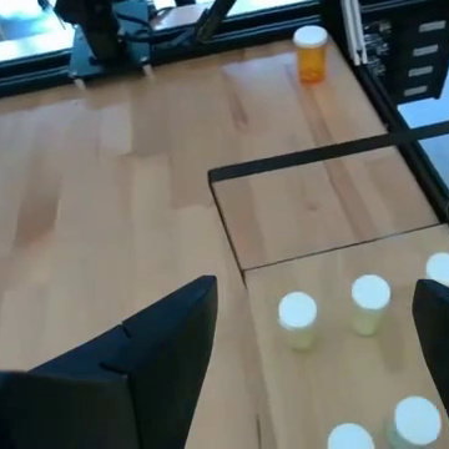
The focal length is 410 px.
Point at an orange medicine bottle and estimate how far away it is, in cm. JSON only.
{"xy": [311, 38], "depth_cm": 54.4}
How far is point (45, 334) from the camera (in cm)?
40.0
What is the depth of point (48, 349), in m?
0.391
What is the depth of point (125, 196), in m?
0.498
